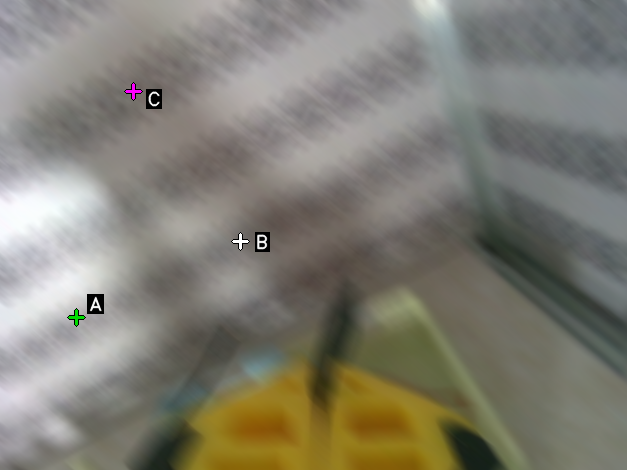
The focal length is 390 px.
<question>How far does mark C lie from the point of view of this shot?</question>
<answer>53 cm</answer>
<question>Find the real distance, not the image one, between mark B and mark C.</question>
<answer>27 cm</answer>
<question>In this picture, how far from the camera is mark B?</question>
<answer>65 cm</answer>
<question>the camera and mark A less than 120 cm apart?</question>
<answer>yes</answer>
